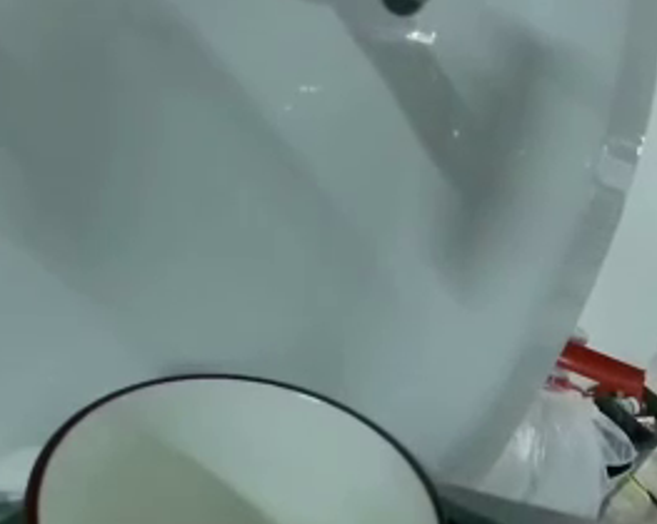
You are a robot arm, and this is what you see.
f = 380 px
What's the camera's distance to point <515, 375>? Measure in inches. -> 4.1 in.
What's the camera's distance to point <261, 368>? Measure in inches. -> 3.9 in.
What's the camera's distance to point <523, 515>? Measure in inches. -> 3.2 in.
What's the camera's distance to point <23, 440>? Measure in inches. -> 2.9 in.
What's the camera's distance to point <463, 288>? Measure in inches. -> 3.9 in.
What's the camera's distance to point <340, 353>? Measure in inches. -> 3.9 in.
